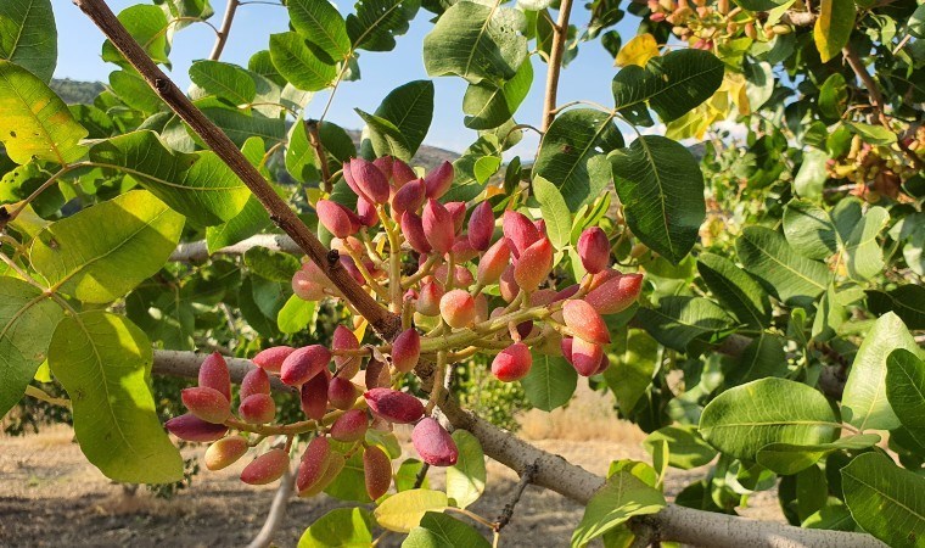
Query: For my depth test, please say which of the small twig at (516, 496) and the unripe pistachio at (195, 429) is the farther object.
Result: The small twig
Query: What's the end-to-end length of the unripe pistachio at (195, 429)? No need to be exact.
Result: 2 cm
